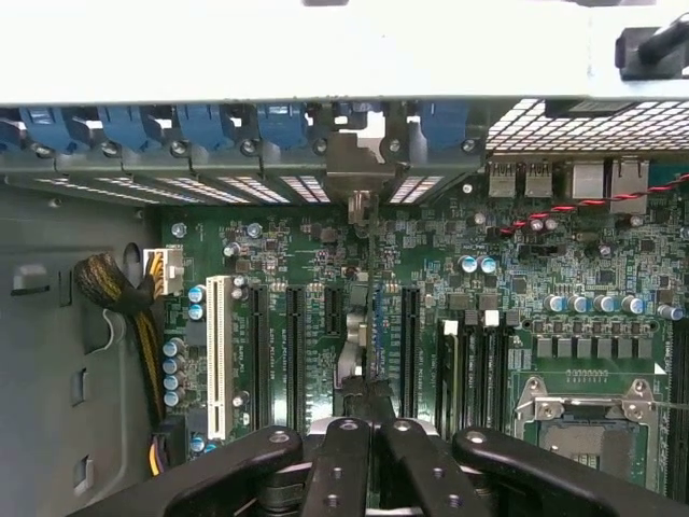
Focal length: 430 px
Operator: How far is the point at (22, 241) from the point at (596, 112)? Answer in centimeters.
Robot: Between the point at (22, 241) and the point at (596, 112), the distance is 18.1 centimeters.
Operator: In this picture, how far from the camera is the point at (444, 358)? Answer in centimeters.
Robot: Measured from the camera, the point at (444, 358) is 22.3 centimeters away.
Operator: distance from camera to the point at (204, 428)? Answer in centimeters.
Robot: The range from the camera to the point at (204, 428) is 23.4 centimeters.
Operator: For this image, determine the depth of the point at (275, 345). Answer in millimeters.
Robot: The point at (275, 345) appears at a camera distance of 233 millimeters.
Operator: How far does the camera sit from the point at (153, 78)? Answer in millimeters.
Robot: The point at (153, 78) appears at a camera distance of 79 millimeters.
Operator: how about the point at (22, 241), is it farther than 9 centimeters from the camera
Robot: Yep.
